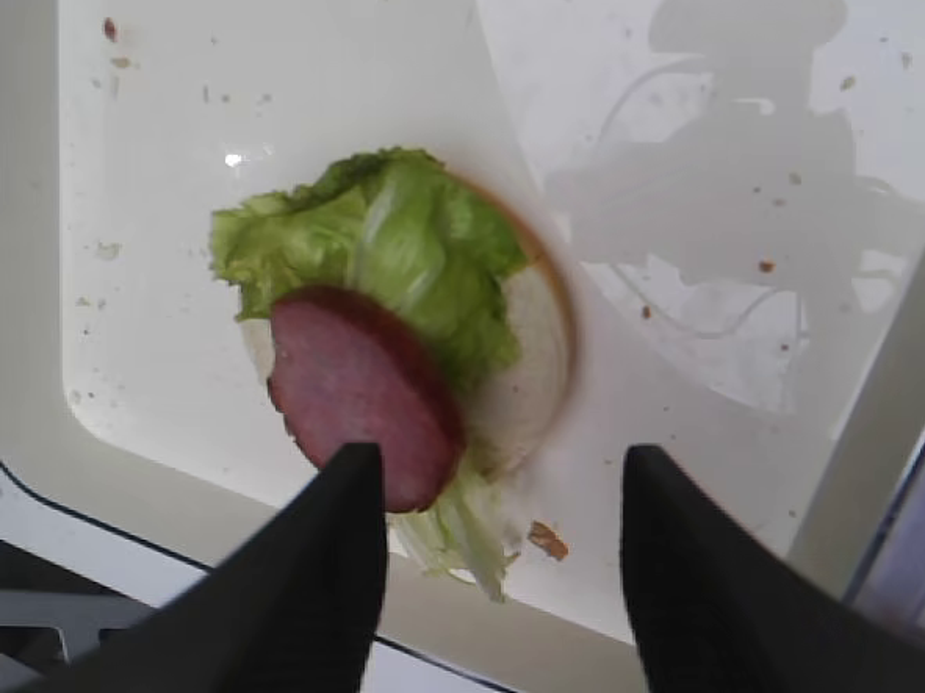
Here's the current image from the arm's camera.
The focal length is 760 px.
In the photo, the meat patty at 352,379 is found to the left of the gripper.
